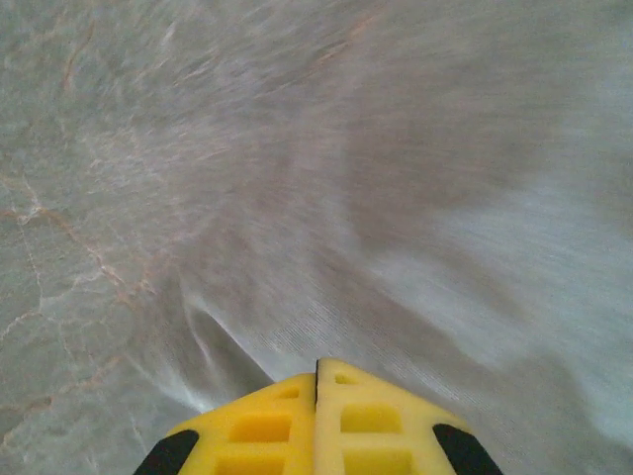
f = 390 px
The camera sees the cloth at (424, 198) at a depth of 16.9 cm.
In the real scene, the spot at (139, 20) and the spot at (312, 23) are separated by 7.1 cm, point to point.
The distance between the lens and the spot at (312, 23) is 16.3 cm.
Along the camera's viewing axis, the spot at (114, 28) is 15.8 cm out.
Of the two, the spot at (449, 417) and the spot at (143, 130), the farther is the spot at (143, 130).
